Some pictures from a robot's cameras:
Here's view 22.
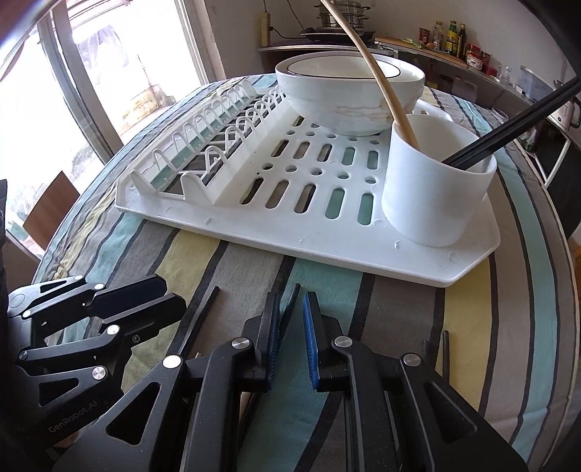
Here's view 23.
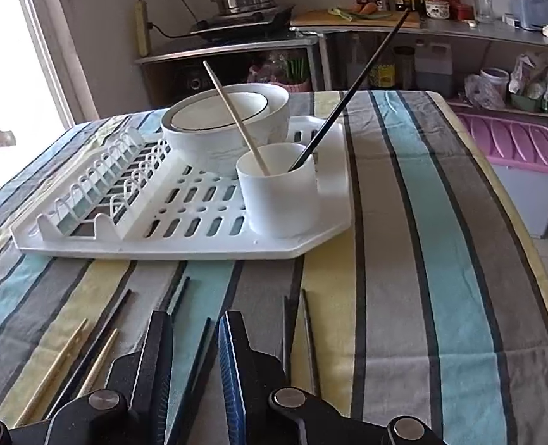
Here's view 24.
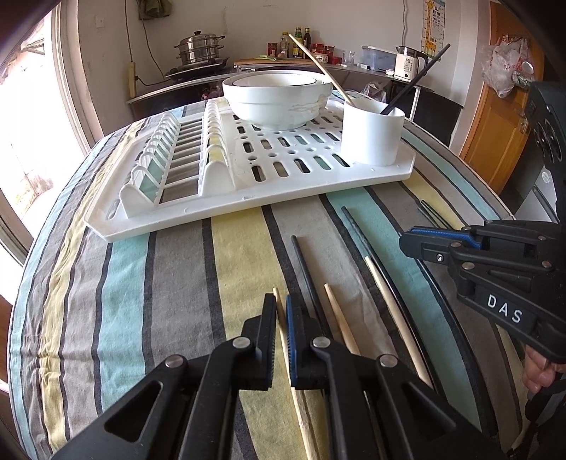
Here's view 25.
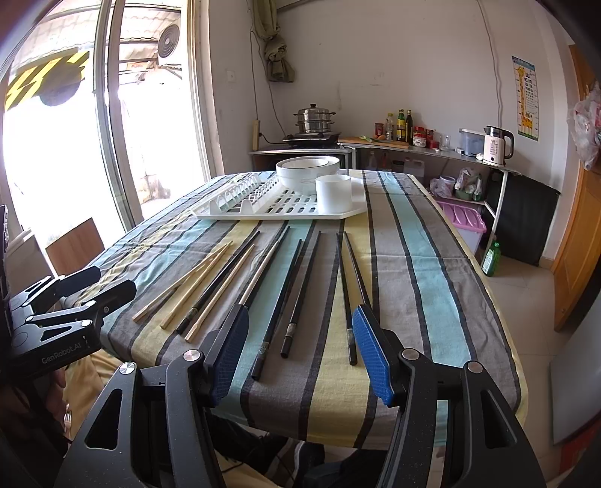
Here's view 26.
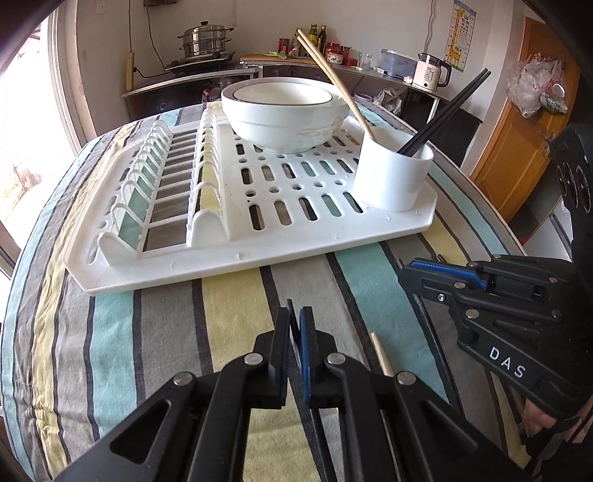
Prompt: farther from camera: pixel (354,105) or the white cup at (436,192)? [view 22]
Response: pixel (354,105)

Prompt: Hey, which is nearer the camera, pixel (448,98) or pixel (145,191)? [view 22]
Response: pixel (145,191)

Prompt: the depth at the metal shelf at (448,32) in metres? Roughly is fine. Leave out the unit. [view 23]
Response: 1.02

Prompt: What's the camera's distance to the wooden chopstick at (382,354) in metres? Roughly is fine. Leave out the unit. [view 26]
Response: 0.13

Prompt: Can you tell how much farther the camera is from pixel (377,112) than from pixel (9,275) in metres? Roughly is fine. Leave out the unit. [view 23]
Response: 0.22

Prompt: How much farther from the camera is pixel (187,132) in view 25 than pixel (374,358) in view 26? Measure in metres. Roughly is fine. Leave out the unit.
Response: 1.16

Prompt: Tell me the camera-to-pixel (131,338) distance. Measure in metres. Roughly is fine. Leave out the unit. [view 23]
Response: 0.27

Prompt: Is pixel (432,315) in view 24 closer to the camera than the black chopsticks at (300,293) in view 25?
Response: yes

